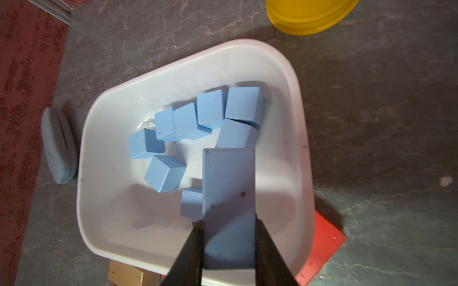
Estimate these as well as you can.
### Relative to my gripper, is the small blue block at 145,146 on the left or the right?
left

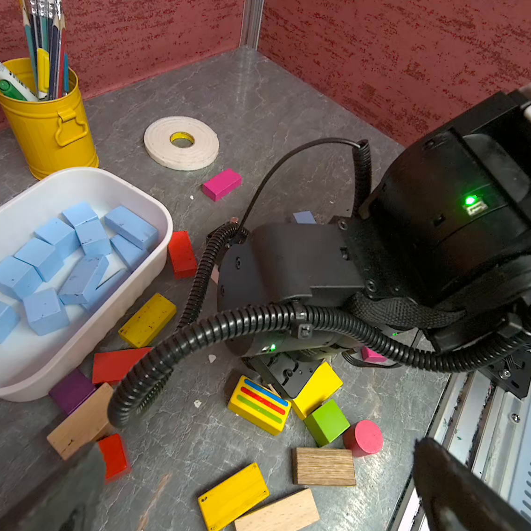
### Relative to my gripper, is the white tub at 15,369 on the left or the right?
left

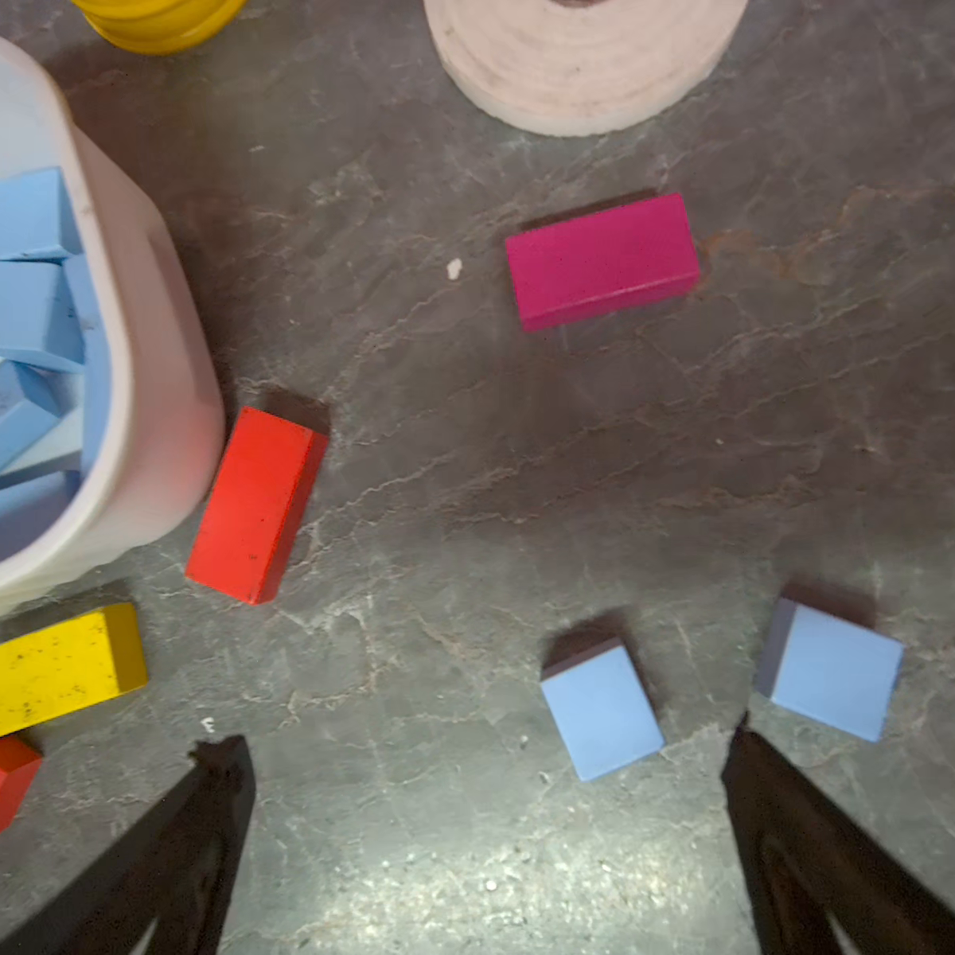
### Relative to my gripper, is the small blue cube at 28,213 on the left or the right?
left

